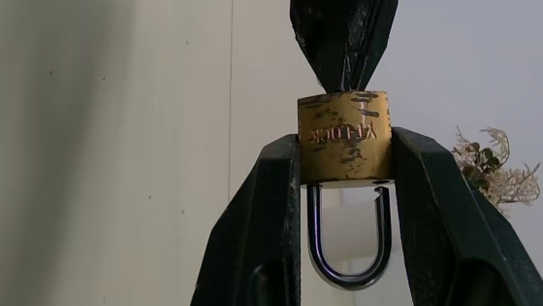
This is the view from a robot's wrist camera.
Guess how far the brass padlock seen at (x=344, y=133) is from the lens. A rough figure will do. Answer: Looks like 9 centimeters.
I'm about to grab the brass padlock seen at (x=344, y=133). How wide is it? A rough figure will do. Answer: 2 centimeters, roughly.
